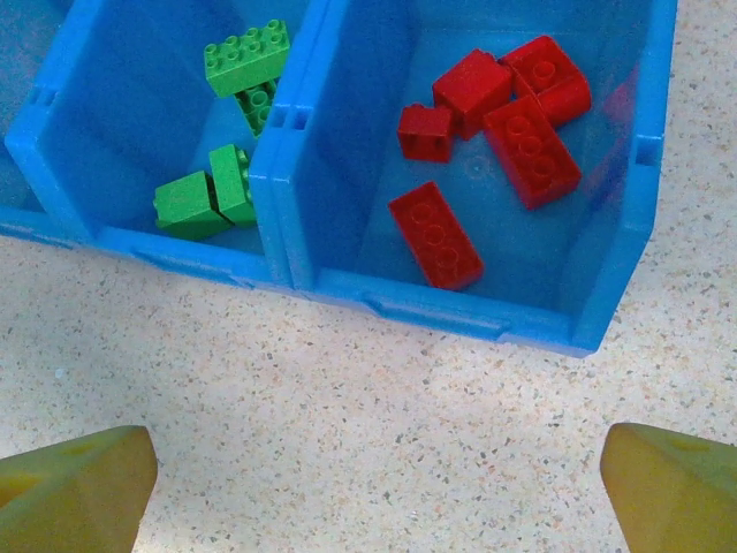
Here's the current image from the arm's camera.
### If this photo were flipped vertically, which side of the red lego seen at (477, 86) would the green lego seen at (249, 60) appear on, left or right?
Left

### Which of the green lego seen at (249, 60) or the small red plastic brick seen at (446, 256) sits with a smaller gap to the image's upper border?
The green lego

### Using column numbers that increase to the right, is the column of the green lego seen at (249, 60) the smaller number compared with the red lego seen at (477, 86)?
Yes

